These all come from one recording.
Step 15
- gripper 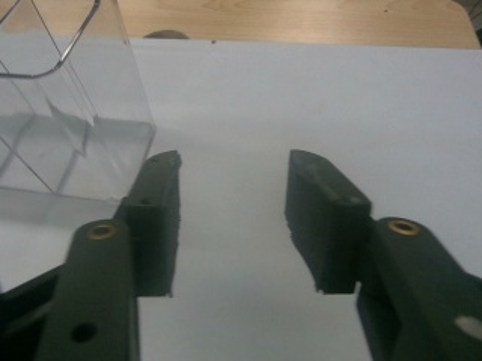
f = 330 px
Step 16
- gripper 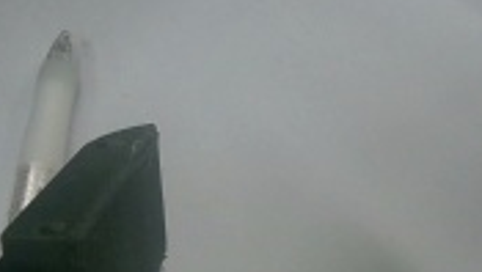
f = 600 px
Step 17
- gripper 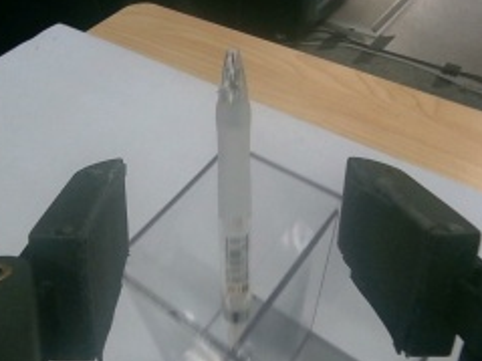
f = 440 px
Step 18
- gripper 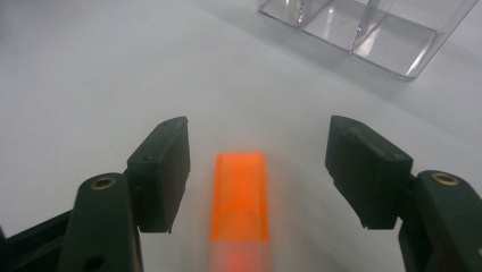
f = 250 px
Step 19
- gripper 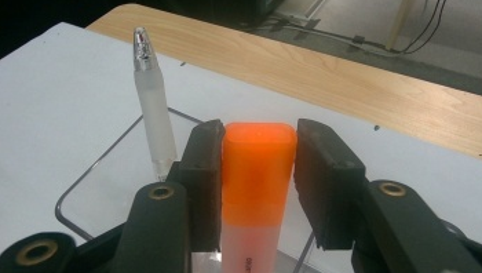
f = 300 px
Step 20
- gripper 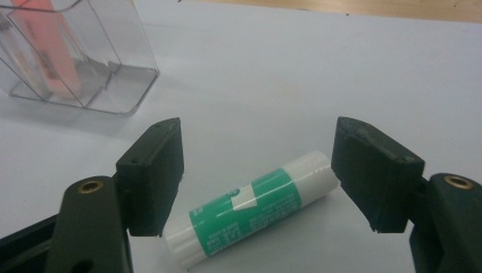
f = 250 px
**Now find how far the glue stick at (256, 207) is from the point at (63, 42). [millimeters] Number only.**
147

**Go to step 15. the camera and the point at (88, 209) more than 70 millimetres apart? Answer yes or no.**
Yes

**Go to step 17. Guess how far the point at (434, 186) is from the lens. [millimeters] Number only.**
271

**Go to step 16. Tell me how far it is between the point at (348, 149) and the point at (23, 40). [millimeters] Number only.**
118

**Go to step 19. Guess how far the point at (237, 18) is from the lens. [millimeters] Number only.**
1455

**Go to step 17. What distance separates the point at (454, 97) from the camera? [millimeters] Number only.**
1374

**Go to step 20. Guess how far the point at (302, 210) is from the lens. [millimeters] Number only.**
150

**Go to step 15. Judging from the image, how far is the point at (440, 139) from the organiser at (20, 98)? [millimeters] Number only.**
212

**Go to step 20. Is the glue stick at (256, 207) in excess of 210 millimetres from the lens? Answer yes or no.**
No

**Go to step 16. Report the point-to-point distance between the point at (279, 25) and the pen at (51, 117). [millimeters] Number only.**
75

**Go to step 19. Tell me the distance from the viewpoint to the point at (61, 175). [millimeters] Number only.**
238

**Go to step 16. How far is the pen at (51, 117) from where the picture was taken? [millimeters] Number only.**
182

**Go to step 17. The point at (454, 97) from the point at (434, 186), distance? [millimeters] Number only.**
1245

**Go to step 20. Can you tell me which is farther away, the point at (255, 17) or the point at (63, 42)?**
point at (255, 17)

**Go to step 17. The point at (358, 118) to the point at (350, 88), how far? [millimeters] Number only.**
39

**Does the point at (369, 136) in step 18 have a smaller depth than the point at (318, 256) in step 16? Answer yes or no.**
Yes

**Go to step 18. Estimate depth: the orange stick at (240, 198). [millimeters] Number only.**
106

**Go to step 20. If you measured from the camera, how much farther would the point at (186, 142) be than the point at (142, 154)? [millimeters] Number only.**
109

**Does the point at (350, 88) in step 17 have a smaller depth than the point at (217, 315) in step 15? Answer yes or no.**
No

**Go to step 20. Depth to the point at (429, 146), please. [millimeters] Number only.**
173

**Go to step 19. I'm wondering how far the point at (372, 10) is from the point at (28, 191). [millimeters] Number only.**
1796

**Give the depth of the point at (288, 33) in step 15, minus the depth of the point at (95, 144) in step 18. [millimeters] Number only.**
140

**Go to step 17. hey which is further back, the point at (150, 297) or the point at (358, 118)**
point at (358, 118)

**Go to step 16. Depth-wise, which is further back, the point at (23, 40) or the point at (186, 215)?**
point at (23, 40)

